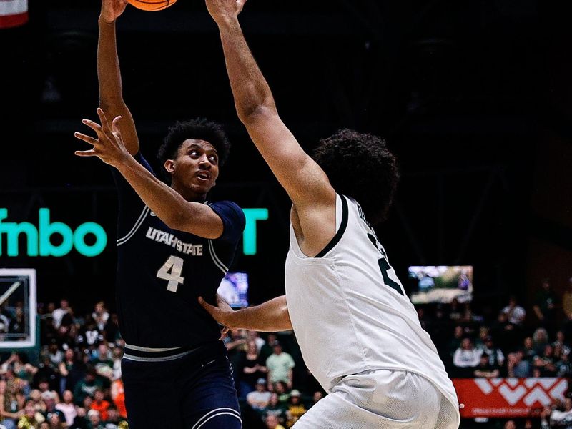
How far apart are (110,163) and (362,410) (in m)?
1.47

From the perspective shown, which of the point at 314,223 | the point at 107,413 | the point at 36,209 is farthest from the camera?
the point at 36,209

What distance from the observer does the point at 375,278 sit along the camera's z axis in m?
2.74

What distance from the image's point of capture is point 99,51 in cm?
407

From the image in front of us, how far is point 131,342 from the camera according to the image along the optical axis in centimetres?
389

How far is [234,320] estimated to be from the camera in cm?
380

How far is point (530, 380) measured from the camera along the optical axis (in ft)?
40.4

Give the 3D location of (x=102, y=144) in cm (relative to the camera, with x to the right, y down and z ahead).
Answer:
(-74, -28, 329)

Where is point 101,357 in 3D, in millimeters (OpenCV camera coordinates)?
(-2740, 2125, 12117)

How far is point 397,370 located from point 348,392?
0.58ft

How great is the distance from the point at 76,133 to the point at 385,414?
6.26ft

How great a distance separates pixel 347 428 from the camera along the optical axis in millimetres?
2588

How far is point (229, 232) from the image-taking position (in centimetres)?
395

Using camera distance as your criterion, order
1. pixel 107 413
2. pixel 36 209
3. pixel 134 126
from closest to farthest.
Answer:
1. pixel 134 126
2. pixel 107 413
3. pixel 36 209

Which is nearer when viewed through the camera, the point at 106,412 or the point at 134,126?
the point at 134,126

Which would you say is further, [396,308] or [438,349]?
[438,349]

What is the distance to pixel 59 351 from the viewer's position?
12.4 meters

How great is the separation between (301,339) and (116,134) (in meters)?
1.20

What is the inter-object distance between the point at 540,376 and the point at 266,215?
5056mm

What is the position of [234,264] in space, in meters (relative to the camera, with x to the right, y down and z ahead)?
(-0.97, 0.96, 15.55)

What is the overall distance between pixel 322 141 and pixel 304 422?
106 centimetres

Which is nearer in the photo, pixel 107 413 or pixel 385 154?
pixel 385 154

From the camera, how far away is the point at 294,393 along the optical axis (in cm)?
1166
